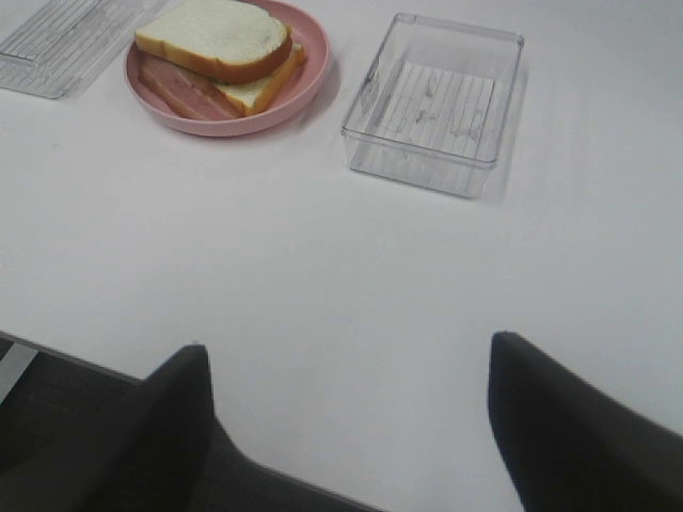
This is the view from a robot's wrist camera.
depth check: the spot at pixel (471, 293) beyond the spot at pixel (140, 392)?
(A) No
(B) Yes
B
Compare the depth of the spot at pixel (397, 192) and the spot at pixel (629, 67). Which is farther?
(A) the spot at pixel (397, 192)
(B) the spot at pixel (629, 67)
B
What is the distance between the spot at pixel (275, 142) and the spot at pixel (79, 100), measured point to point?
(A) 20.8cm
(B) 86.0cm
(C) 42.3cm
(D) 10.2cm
A
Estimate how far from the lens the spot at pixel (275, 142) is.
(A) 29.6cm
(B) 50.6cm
B
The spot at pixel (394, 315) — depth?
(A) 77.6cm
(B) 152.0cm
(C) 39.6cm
C
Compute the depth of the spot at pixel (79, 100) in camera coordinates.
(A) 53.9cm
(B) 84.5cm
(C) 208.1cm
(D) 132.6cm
A
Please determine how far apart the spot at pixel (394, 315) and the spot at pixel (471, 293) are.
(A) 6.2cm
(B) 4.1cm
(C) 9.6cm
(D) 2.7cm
A
